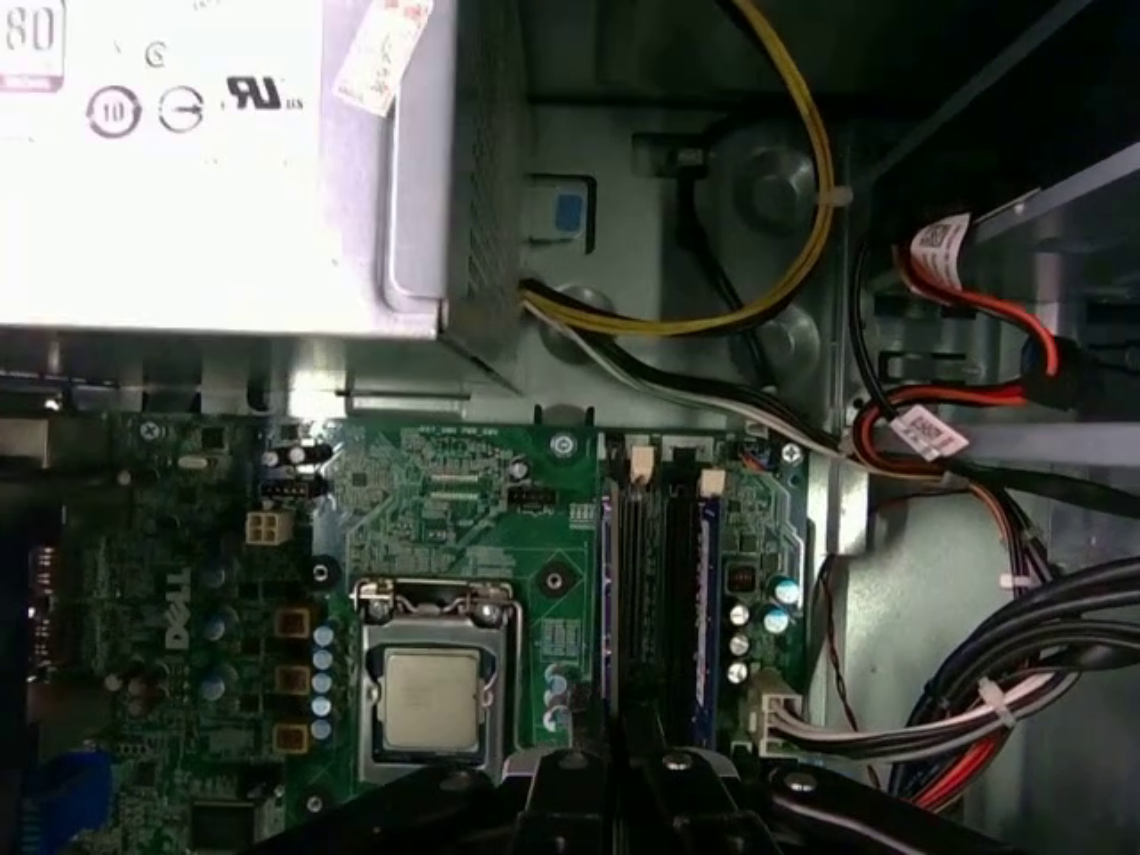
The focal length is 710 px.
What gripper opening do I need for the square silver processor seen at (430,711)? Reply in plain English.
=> The width across the square silver processor seen at (430,711) works out to 3.0 centimeters.
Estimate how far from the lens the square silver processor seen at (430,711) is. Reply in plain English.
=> From the lens, the square silver processor seen at (430,711) is about 22.0 centimeters away.
